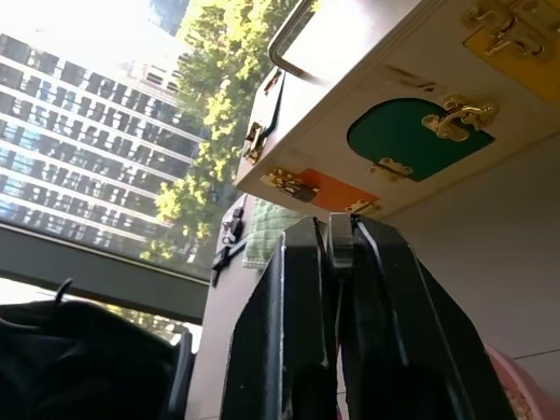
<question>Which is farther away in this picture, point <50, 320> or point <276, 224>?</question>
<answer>Point <50, 320>.</answer>
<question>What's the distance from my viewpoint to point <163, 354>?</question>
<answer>0.921 m.</answer>
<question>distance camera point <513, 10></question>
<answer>0.175 m.</answer>
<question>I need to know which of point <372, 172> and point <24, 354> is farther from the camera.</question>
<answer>Point <24, 354>.</answer>
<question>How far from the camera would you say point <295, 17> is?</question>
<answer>0.280 m.</answer>
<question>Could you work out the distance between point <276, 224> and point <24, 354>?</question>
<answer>0.648 m.</answer>
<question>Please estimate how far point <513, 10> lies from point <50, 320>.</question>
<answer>0.948 m.</answer>
